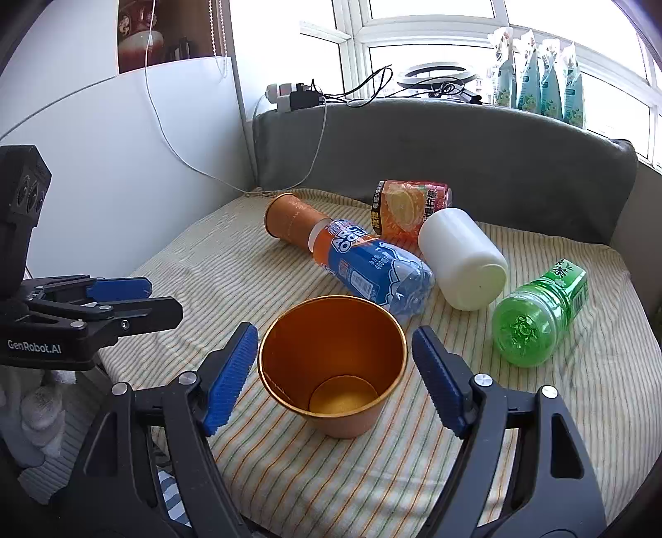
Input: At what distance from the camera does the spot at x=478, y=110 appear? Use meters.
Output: Close to 0.310 metres.
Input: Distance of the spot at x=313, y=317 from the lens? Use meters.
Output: The depth is 0.151 metres.
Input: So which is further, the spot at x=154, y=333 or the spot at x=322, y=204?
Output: My answer is the spot at x=322, y=204.
